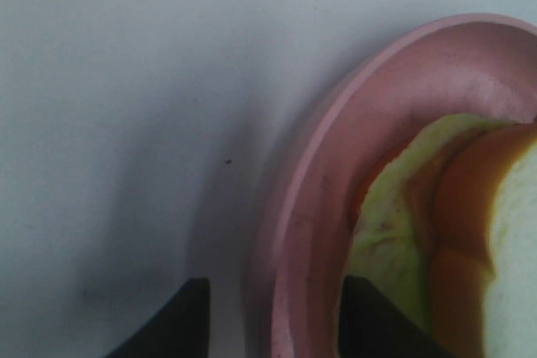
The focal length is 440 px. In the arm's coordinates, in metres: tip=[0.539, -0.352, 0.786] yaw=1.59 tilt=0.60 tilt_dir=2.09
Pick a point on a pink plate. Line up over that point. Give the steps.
Pink plate: at (487, 64)
Spot straight below the gripper: (267, 304)
Offset right in the image ≈ 0.107 m
Offset up in the image ≈ 0.078 m
Image right, in the arm's axes = (cos(yaw), sin(yaw)) = (cos(1.59), sin(1.59)) = (-0.019, 1.000)
Image up, in the arm's axes = (-sin(yaw), cos(yaw)) = (-1.000, -0.019)
Move = offset right · image right + offset up · image up = 0.107 · (-0.019, 1.000) + 0.078 · (-1.000, -0.019) = (-0.080, 0.106) m
New position = tip + move = (0.539, -0.352) + (-0.080, 0.106) = (0.459, -0.246) m
Length of the move = √((-0.080)² + 0.106²) = 0.133 m
Lined up before moving (within 0.02 m)? 0.133 ≥ 0.02, so no
